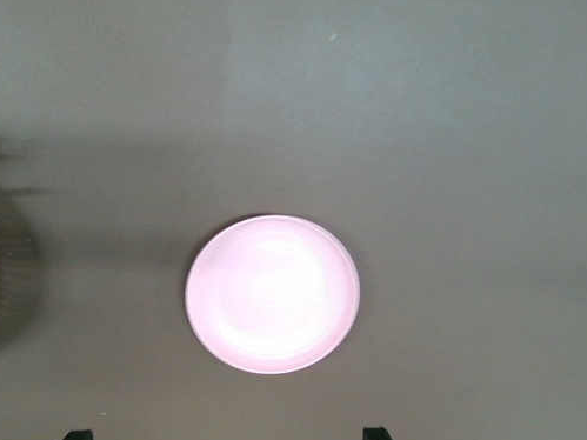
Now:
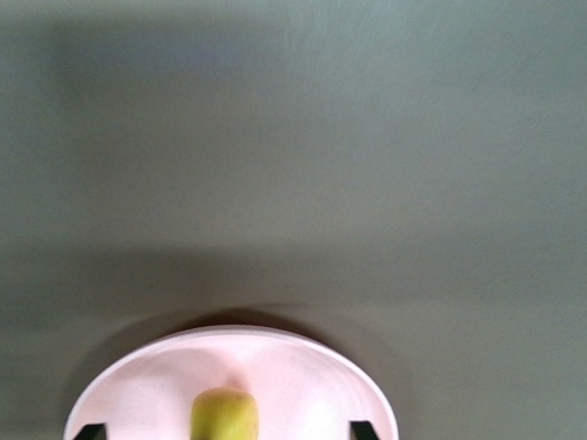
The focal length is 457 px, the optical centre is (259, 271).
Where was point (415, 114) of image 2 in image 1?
[372, 128]
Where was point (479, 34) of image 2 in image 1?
[398, 98]
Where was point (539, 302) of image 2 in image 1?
[431, 227]
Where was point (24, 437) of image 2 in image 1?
[160, 282]
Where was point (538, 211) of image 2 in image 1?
[427, 178]
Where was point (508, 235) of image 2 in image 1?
[414, 189]
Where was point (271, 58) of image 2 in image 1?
[314, 99]
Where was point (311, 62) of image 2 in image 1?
[330, 102]
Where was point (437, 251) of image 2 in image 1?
[381, 193]
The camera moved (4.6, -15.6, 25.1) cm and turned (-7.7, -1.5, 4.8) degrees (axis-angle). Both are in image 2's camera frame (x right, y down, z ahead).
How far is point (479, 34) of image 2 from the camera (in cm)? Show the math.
Match in image 1: (398, 98)
Lens distortion: small
Corrected for the turn = (398, 98) rotated by (7.7, 1.5, -4.8) degrees = (402, 9)
Shift in x = 402 - 479 = -77 px
Pixels from centre = 402 - 259 = 143 px
Depth = (focal length * move right - pixels from centre * move ahead) / shift = (457 * 4.6 - 143 * 25.1) / (-77) = (2102.2 - 3589.3) / (-77) = -1487.1 / (-77) = 19.3 cm
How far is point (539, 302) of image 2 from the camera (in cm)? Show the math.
Match in image 1: (431, 227)
Lens distortion: small
Corrected for the turn = (431, 227) rotated by (7.7, 1.5, -4.8) degrees = (442, 148)
Shift in y = 148 - 302 = -154 px
Pixels from centre = 148 - 271 = -123 px
Depth = (focal length * move down - pixels from centre * move ahead) / shift = (457 * (-15.6) - (-123) * 25.1) / (-154) = (-7129.2 - (-3087.3)) / (-154) = -4041.9 / (-154) = 26.2 cm
